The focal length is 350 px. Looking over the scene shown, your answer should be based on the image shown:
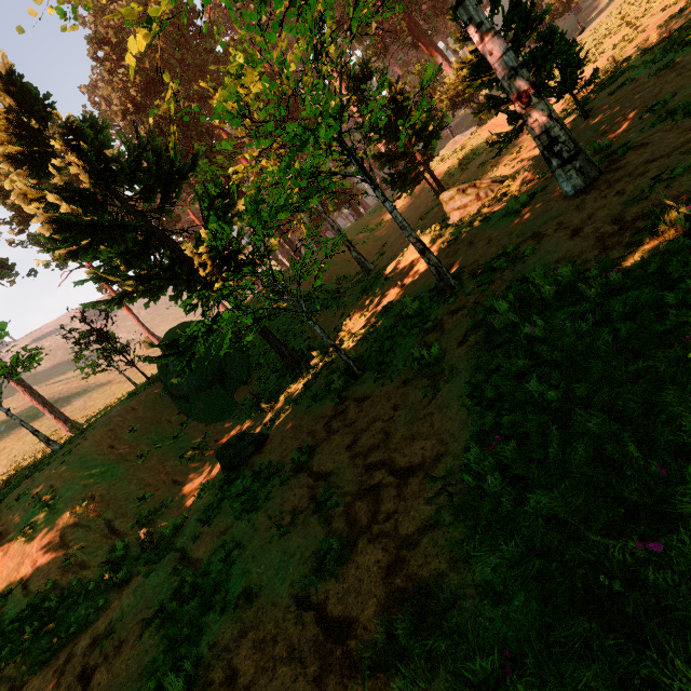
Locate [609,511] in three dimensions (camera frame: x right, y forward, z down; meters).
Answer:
(2.14, 2.79, 1.34)

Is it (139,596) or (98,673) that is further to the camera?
(139,596)

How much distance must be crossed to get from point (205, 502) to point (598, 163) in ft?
41.3

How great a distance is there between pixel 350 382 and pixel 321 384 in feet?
5.71

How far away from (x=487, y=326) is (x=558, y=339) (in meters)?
1.68

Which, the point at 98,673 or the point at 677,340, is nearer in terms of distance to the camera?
the point at 677,340

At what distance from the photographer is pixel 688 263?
4102mm

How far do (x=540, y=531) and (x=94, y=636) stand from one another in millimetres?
8514

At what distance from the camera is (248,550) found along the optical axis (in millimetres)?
6043

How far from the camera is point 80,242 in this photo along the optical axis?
11328mm

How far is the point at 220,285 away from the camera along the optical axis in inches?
361

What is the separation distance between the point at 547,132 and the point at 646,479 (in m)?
7.84

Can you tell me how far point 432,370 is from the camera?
672 cm

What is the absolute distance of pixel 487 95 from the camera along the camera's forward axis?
11.4m

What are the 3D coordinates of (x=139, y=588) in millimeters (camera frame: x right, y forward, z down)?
(-4065, 6828, 4812)

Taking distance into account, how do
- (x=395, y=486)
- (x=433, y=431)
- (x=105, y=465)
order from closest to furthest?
1. (x=395, y=486)
2. (x=433, y=431)
3. (x=105, y=465)

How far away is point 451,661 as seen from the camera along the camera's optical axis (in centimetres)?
276

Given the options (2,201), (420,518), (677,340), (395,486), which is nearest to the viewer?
(677,340)

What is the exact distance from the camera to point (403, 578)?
12.4ft

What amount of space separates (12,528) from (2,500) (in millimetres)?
2578

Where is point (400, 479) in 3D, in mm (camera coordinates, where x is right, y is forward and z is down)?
(819, 5188, 2018)

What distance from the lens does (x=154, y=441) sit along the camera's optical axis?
14.8 meters

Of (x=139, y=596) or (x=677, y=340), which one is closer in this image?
(x=677, y=340)
